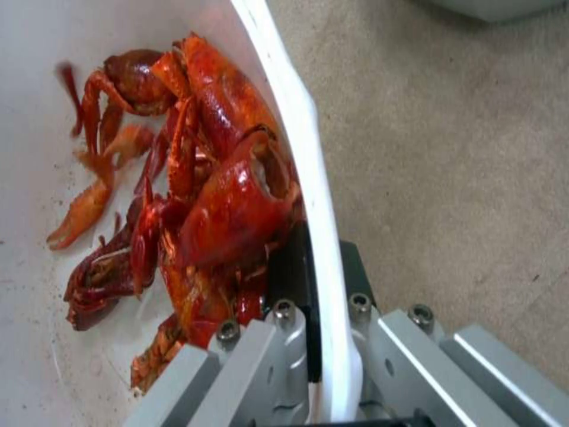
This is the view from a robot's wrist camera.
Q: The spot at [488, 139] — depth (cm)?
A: ~57.7cm
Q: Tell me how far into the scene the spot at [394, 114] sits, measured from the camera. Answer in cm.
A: ~66.4cm
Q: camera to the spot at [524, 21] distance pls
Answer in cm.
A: ~54.2cm
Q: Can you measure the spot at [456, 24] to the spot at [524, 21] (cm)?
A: ~11.3cm
